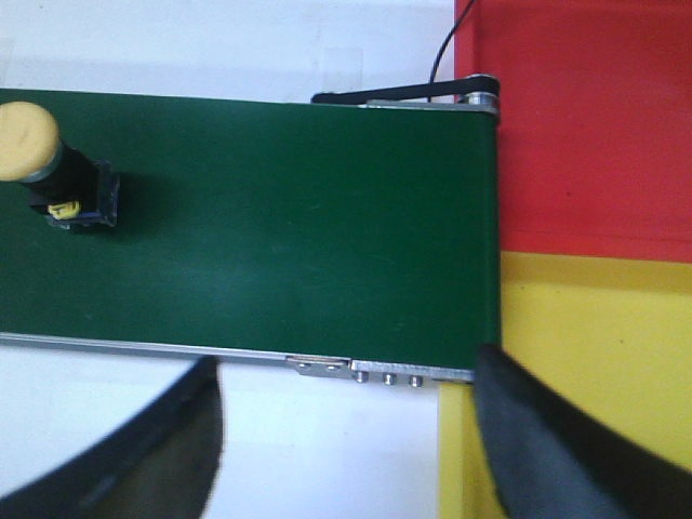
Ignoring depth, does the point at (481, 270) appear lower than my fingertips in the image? no
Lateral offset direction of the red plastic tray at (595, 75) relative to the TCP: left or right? right
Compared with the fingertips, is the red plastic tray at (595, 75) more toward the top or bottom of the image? top
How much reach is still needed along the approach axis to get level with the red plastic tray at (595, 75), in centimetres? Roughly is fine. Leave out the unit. 32
